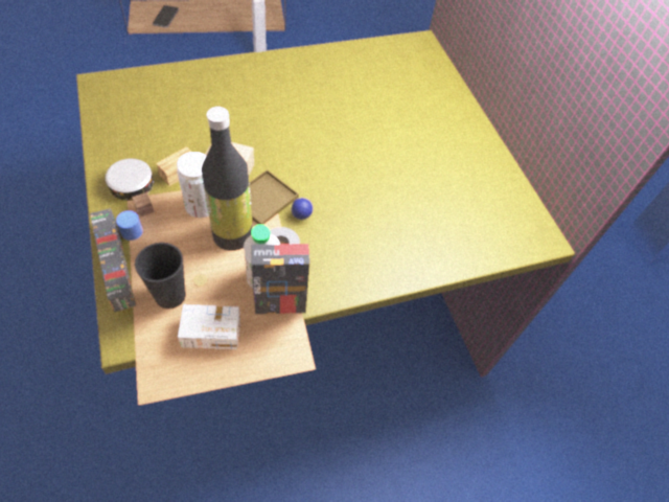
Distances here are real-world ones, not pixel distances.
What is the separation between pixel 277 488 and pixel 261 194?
77.5 centimetres

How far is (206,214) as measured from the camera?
3.466 feet

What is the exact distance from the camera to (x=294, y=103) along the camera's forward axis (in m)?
1.269

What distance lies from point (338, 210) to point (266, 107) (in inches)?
13.05

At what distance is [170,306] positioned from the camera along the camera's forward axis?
0.945 meters

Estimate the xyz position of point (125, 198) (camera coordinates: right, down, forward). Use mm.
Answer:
(-403, -102, 1063)

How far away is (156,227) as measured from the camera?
3.429ft

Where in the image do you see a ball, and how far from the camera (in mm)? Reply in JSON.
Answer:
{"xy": [302, 208], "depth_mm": 1050}

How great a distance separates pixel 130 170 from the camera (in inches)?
42.20

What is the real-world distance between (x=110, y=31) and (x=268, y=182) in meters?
1.685

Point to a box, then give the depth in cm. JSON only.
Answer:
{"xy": [280, 277], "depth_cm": 86.3}

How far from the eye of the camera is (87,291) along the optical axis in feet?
5.460

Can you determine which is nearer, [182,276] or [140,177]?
[182,276]

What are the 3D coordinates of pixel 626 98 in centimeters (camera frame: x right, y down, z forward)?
(47.0, -24.4, 88.8)

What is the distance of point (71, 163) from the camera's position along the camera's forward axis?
6.352 ft

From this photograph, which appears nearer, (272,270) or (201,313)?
(272,270)

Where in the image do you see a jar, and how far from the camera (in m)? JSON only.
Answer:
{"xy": [192, 184], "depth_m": 0.978}

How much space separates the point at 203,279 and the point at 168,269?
6.8 cm

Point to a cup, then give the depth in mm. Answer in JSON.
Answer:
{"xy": [159, 268], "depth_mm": 936}

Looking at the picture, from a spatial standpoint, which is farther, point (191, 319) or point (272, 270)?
point (191, 319)

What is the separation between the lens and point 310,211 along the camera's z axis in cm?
106.1
